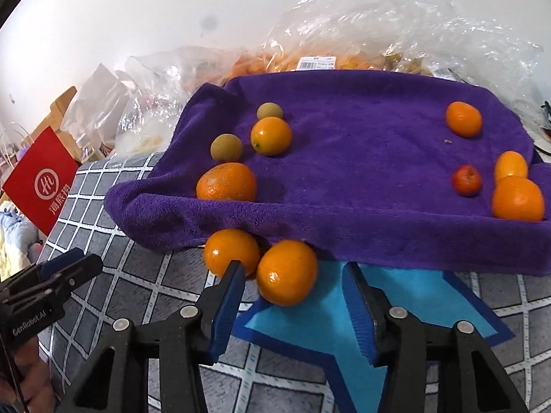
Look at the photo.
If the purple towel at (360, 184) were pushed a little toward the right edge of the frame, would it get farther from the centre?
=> Yes.
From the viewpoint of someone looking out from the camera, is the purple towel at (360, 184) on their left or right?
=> Right.
